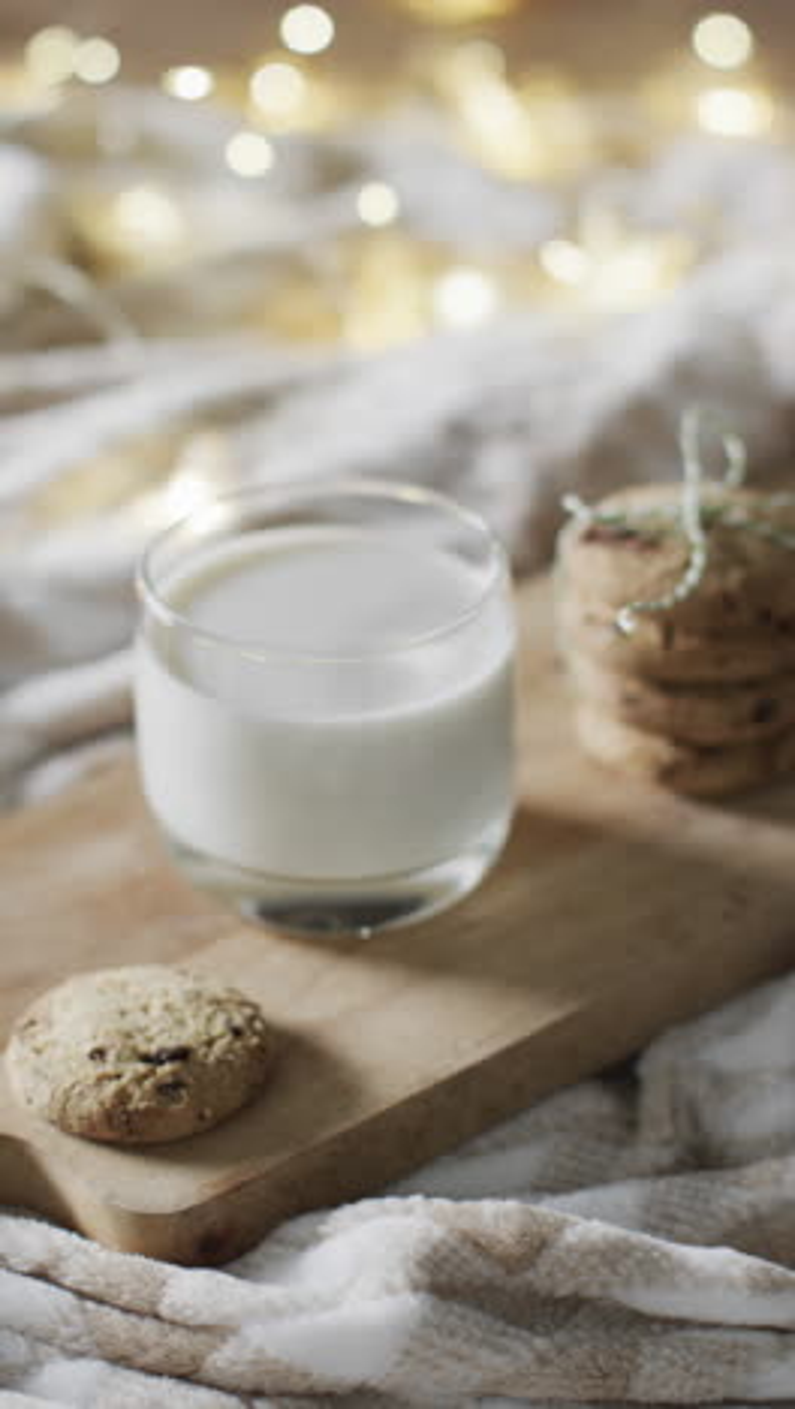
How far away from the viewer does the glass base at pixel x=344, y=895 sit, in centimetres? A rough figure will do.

Roughly 70 cm.

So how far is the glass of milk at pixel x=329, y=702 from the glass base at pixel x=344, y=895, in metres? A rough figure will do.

Roughly 0.05 m.

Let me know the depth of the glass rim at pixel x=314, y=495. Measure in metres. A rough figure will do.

Roughly 0.73 m.

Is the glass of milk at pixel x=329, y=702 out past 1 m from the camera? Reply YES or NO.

NO.

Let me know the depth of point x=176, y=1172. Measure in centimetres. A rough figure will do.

Roughly 64 cm.

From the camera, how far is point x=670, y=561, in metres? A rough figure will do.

Roughly 0.72 m.

